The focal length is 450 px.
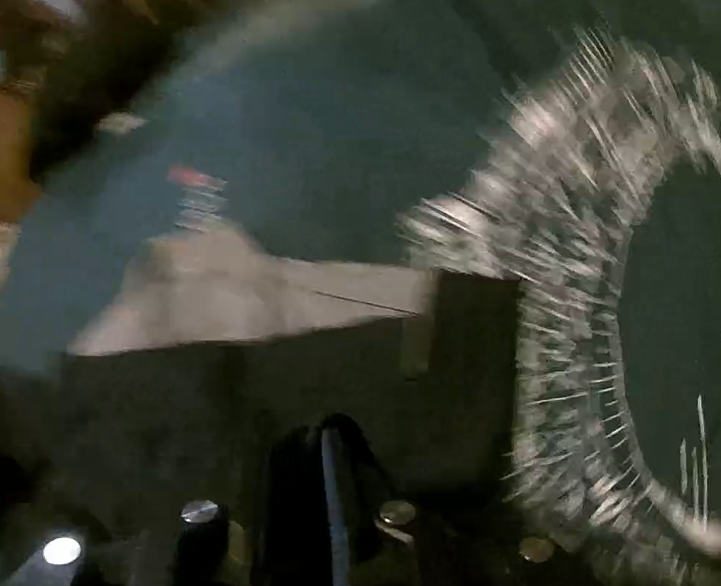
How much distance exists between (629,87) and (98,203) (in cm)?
64.9

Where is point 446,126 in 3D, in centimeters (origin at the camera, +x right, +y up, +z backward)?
(5.6, 10.4, -26.9)

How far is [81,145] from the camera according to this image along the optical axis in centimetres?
71.6

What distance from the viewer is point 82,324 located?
1.438 ft

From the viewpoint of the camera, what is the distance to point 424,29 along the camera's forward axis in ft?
1.066

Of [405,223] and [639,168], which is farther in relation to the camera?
[405,223]

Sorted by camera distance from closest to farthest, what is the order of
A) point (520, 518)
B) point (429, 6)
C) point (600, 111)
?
point (520, 518), point (600, 111), point (429, 6)

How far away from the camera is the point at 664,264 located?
0.531ft

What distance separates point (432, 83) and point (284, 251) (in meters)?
0.160

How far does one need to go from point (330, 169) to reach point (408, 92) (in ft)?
0.268

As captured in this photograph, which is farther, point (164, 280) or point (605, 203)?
point (164, 280)

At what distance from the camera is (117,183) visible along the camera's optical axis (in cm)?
56.2

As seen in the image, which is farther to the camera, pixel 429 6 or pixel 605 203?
pixel 429 6

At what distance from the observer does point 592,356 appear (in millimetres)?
172

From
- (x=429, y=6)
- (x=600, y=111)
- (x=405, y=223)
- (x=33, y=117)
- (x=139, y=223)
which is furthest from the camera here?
(x=33, y=117)

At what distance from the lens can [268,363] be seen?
274 mm

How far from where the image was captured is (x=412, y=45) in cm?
32.5

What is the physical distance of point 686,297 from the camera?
152mm

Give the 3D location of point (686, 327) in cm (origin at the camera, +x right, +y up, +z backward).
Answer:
(13.4, -1.2, -14.9)

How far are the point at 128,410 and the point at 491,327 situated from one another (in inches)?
11.36

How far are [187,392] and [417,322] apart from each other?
0.575 feet

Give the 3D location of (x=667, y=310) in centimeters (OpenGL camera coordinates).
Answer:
(12.8, -0.5, -15.6)

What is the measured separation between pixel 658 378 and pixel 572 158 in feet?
0.369
